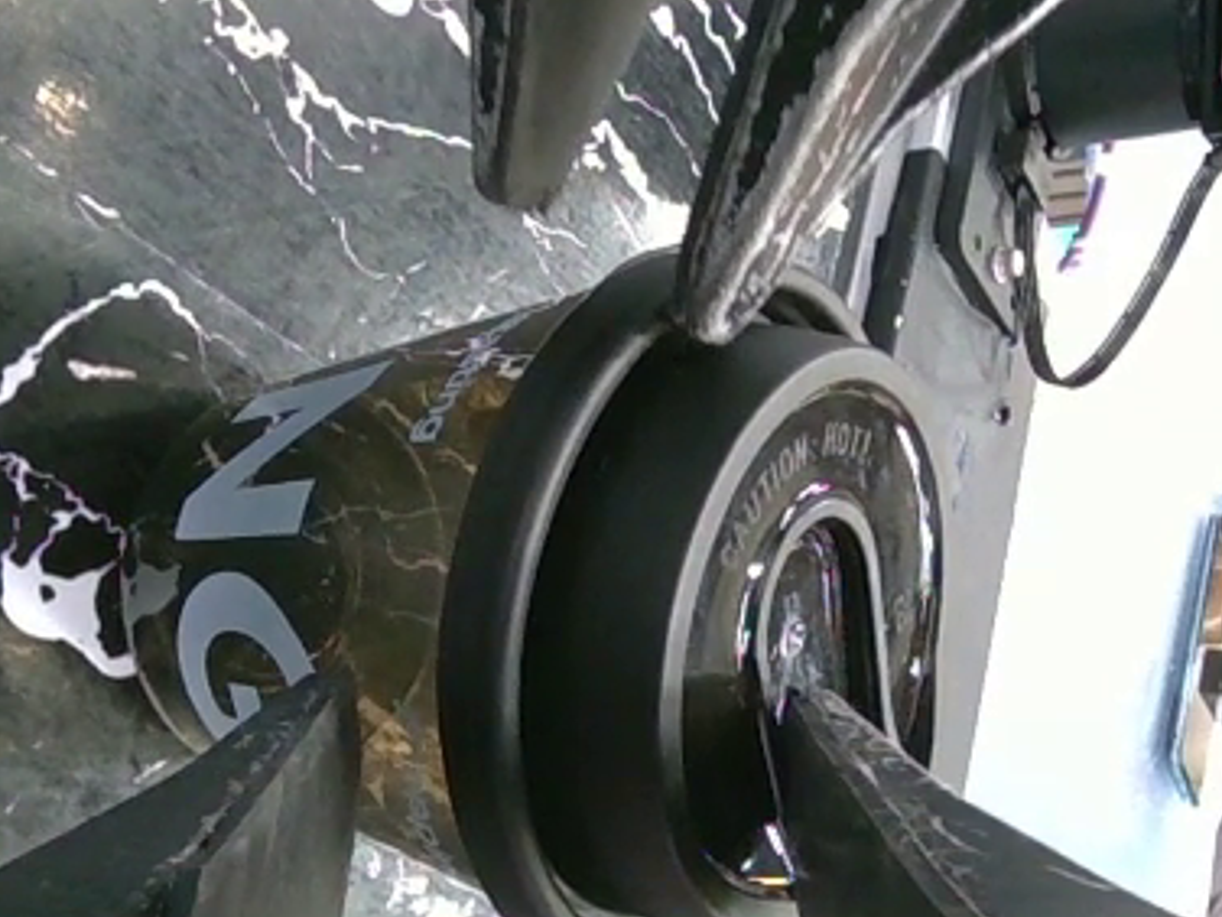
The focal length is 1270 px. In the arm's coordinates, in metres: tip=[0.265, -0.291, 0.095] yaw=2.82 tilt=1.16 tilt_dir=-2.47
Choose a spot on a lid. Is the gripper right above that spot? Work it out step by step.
Lid: at (560, 645)
Going straight down, the gripper lands at: (576, 719)
Error right in the image ≈ -0.017 m
Error up in the image ≈ 0.009 m
Image right, in the arm's axes = (cos(yaw), sin(yaw)) = (cos(2.82), sin(2.82)) = (-0.949, 0.316)
Image up, in the arm's axes = (-sin(yaw), cos(yaw)) = (-0.316, -0.949)
Move = error right × image right + error up × image up = -0.017 × (-0.949, 0.316) + 0.009 × (-0.316, -0.949) = (0.013, -0.014) m
Target = tip + move = (0.265, -0.291) + (0.013, -0.014) = (0.278, -0.305) m
Length of the move = √(0.013² + (-0.014)²) = 0.019 m
Lined up (within 0.02 m)? 0.019 < 0.02, so yes
